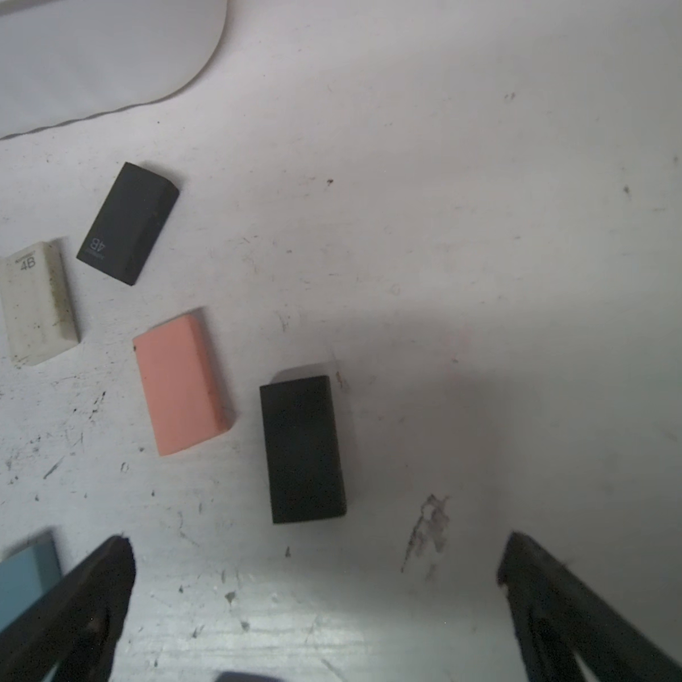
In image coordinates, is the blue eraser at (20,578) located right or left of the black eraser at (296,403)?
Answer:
left
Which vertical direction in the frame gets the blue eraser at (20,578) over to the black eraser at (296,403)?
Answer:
up
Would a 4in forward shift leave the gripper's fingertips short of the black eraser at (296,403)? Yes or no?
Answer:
no
